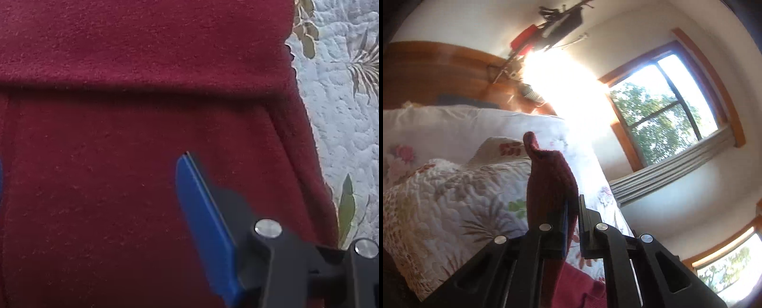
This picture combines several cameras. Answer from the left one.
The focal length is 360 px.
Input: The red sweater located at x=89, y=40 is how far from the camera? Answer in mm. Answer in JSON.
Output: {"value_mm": 248}
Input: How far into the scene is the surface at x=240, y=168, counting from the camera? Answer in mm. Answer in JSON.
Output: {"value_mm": 245}
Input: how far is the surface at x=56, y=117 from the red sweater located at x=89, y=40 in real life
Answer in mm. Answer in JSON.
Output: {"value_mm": 64}
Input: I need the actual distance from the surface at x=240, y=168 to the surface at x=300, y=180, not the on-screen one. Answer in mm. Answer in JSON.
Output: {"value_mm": 47}
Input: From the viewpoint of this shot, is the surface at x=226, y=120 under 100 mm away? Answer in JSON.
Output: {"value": false}
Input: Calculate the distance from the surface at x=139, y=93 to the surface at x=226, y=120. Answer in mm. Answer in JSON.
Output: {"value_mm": 64}
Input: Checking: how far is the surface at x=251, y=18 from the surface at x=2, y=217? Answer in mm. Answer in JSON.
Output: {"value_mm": 233}
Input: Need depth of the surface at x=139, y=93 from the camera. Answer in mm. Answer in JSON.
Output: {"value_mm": 246}
